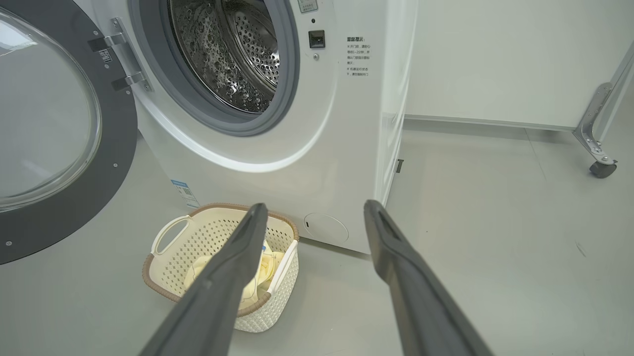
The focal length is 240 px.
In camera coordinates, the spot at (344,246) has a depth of 587 millimeters.
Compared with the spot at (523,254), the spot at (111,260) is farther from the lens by 118 millimeters.
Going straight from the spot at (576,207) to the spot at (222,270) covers 919 millimeters.
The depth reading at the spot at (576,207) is 633 millimeters.
